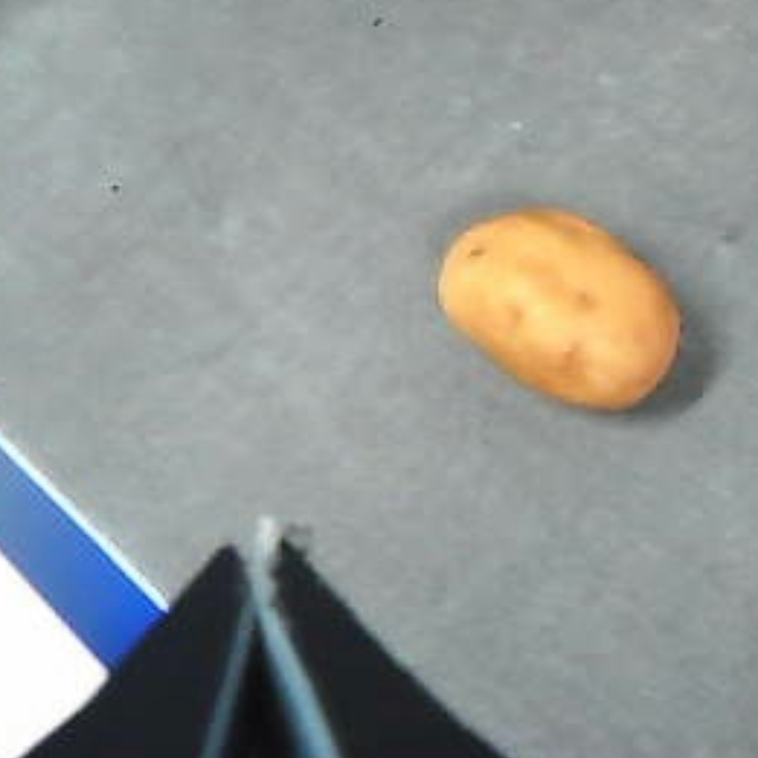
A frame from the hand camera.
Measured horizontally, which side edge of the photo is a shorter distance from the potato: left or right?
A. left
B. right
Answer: B.
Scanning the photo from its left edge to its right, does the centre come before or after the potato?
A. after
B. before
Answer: B.
